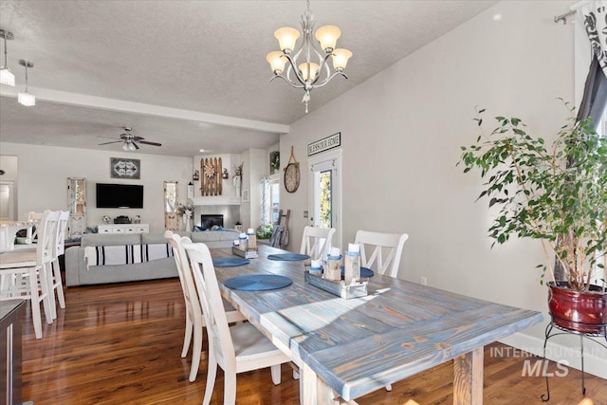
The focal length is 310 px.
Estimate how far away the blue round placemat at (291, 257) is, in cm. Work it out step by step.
Edge pixels: (267, 257), (310, 257)
Physical size: about 33.8 cm
Size in pixels = 310 - 267 = 43 px
Distance = focal length * physical size / size in pixels = 310 * 33.8 / 43 = 243.7 cm
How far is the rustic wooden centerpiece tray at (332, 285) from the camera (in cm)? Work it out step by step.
Edge pixels: (304, 280), (367, 292)
Physical size: about 29.1 cm
Size in pixels = sqrt((367 - 304)^2 + (292 - 280)^2) = 64 px
Distance = focal length * physical size / size in pixels = 310 * 29.1 / 64 = 141.0 cm
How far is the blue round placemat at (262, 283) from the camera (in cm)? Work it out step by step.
Edge pixels: (223, 282), (292, 282)
Physical size: about 36.6 cm
Size in pixels = 292 - 223 = 69 px
Distance = focal length * physical size / size in pixels = 310 * 36.6 / 69 = 164.4 cm
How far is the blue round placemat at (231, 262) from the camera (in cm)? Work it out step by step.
Edge pixels: (212, 261), (249, 261)
Physical size: about 26.2 cm
Size in pixels = 249 - 212 = 37 px
Distance = focal length * physical size / size in pixels = 310 * 26.2 / 37 = 219.5 cm
